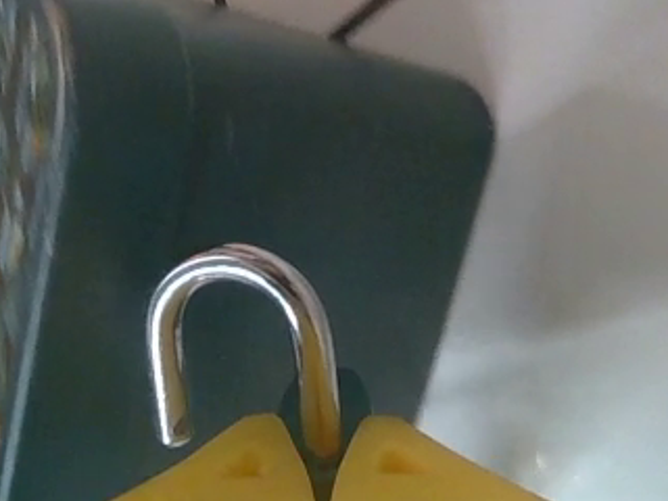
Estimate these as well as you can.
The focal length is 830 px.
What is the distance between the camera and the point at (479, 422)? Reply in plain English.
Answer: The range from the camera to the point at (479, 422) is 13.8 cm.
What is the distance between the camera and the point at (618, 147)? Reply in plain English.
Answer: The range from the camera to the point at (618, 147) is 11.8 cm.
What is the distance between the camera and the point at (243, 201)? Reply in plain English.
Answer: The range from the camera to the point at (243, 201) is 9.8 cm.
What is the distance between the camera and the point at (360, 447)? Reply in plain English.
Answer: The range from the camera to the point at (360, 447) is 8.5 cm.
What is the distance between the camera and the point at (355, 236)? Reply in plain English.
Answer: The range from the camera to the point at (355, 236) is 11.5 cm.
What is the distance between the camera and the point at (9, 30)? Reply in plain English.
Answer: The range from the camera to the point at (9, 30) is 8.9 cm.
